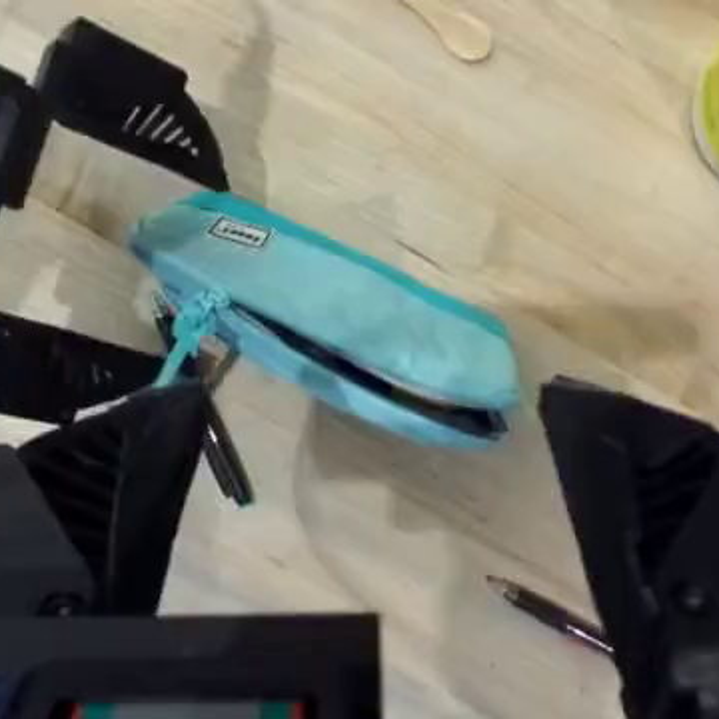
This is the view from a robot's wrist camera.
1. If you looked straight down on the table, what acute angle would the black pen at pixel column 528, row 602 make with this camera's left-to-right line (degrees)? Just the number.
28
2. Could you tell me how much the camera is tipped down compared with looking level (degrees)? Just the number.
86
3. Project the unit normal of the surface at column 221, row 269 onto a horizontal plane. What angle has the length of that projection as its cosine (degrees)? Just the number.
28
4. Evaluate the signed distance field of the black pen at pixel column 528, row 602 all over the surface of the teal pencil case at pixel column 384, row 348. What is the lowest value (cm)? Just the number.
10.2
